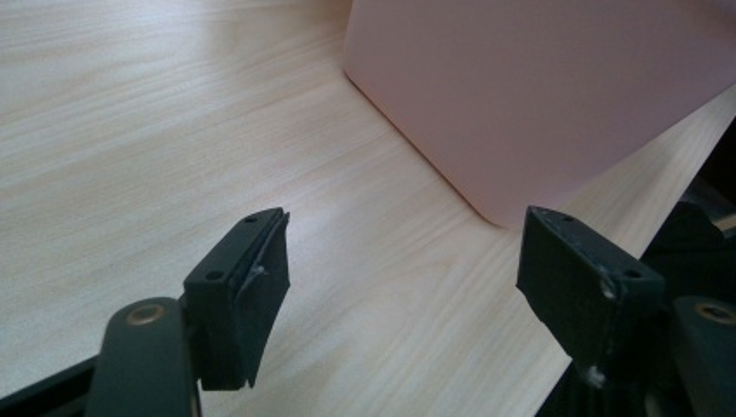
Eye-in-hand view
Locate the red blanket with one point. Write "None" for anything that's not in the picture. None
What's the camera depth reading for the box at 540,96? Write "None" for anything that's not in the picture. 15.2cm
